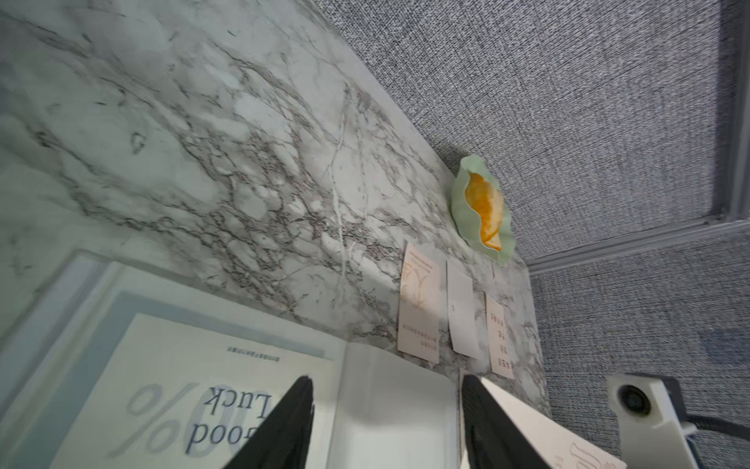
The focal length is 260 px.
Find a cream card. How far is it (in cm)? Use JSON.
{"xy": [420, 272], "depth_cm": 39.4}
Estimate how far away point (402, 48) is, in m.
0.46
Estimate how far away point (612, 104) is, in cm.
48.4
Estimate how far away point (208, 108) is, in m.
0.23
